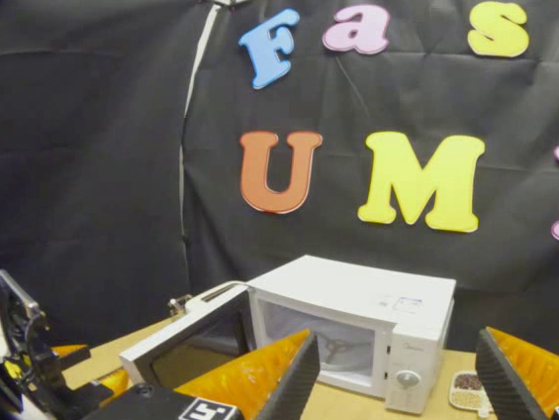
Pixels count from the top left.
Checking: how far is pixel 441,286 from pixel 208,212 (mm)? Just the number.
923
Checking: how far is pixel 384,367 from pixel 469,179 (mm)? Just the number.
604
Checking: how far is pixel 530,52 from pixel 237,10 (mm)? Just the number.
1175
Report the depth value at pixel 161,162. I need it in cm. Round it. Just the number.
121
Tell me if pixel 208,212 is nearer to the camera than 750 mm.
no
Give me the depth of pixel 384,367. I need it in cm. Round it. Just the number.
51
